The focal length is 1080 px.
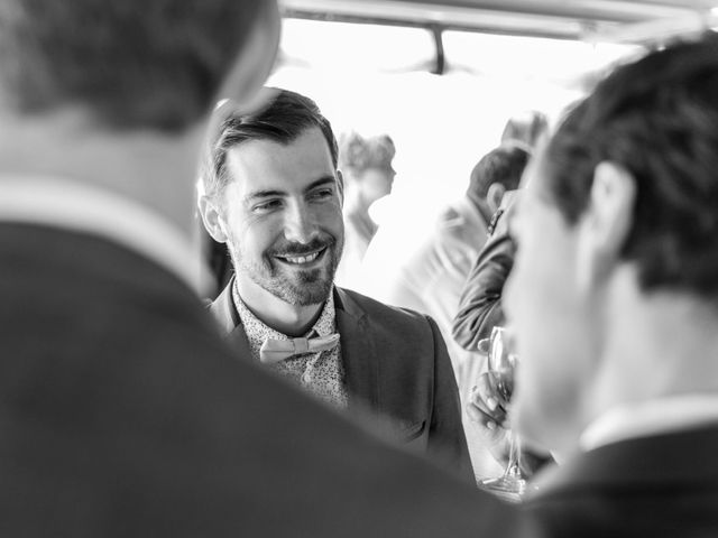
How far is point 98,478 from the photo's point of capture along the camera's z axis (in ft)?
1.37

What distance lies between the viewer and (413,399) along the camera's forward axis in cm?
194

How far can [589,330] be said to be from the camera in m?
0.77

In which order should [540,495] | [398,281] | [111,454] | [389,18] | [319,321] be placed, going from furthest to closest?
[389,18], [398,281], [319,321], [540,495], [111,454]

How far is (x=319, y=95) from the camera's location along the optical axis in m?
6.66

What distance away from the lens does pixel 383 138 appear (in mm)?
4945

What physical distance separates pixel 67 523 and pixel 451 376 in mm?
1628

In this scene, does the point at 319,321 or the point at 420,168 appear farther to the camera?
the point at 420,168

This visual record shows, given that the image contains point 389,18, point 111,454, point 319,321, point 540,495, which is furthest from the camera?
point 389,18

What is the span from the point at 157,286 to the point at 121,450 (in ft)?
0.23

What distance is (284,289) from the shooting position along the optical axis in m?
1.87

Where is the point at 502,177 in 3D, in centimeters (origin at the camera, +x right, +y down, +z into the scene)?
(45, -29, 339)

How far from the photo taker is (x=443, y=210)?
148 inches

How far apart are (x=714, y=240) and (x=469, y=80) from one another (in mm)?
6937

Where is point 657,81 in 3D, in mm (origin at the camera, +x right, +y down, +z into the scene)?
(206, -129, 741)

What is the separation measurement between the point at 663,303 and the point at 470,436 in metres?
2.36

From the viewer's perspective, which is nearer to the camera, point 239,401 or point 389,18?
point 239,401

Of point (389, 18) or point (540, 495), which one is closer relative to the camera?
point (540, 495)

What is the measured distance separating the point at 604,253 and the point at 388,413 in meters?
1.21

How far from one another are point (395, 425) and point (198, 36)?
4.80 feet

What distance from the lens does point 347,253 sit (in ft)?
15.2

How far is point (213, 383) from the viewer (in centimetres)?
44

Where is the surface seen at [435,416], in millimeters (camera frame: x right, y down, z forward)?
(140, 268, 1957)
